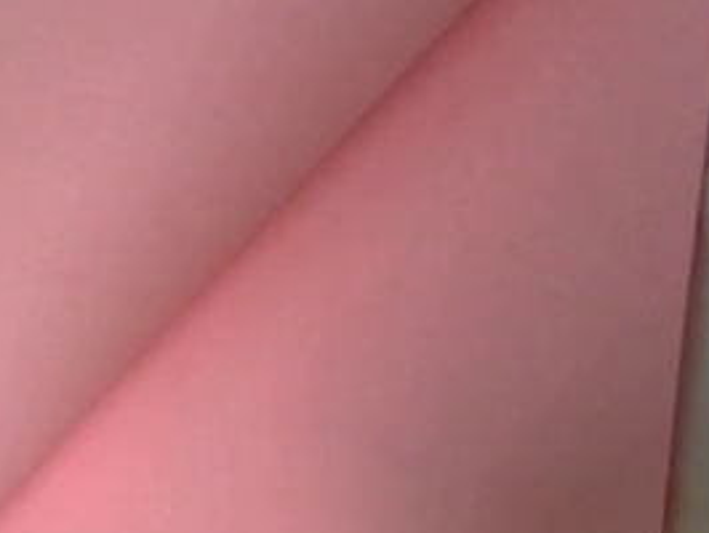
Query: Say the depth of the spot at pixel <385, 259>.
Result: 74 mm from the camera.
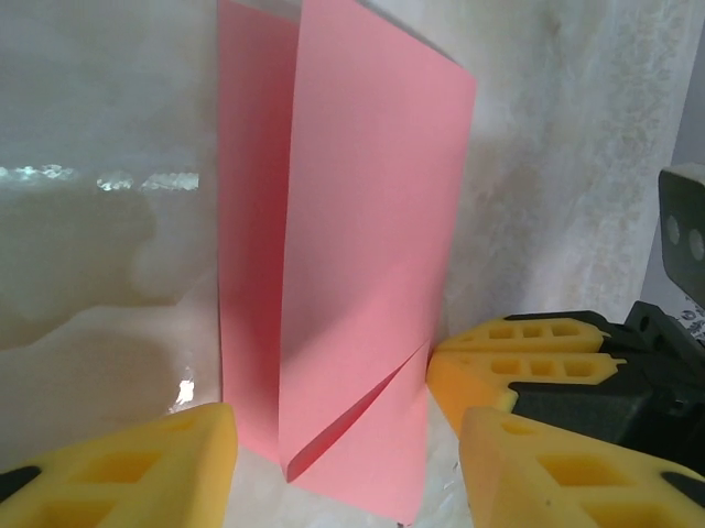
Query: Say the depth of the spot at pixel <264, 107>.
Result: 97 mm from the camera.
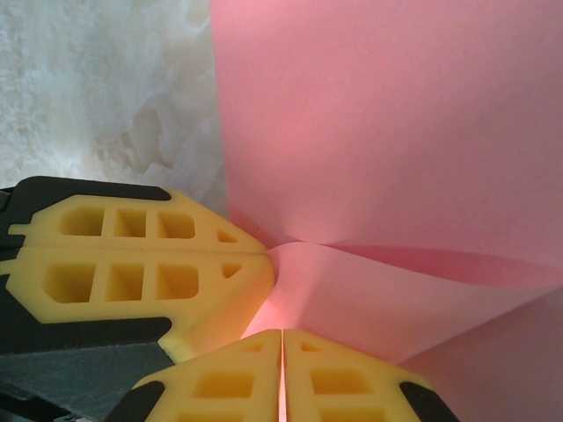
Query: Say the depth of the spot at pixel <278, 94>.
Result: 94 mm from the camera.
